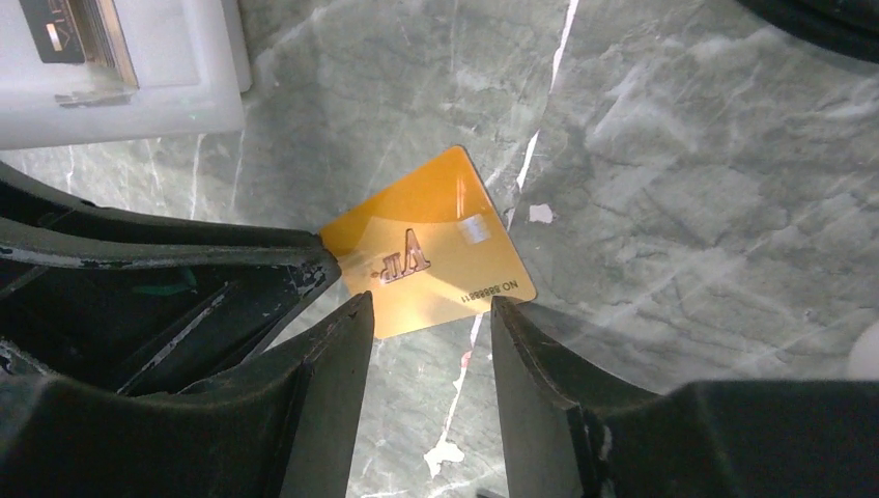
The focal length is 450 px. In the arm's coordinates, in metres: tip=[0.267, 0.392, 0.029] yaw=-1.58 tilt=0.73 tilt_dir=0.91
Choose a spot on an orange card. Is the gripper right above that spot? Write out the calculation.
Orange card: at (419, 244)
Going straight down, the gripper lands at: (455, 284)
Gap right in the image: about -0.015 m
Gap up in the image: about 0.012 m
Image right, in the arm's axes = (cos(yaw), sin(yaw)) = (cos(-1.58), sin(-1.58)) = (-0.009, -1.000)
Image up, in the arm's axes = (-sin(yaw), cos(yaw)) = (1.000, -0.009)
Move = gap right * image right + gap up * image up = -0.015 * (-0.009, -1.000) + 0.012 * (1.000, -0.009) = (0.012, 0.015) m
Target = tip + move = (0.267, 0.392) + (0.012, 0.015) = (0.279, 0.407) m
Distance to move = sqrt(0.012^2 + 0.015^2) = 0.019 m
Lined up (within 0.02 m)? 0.019 < 0.02, so yes
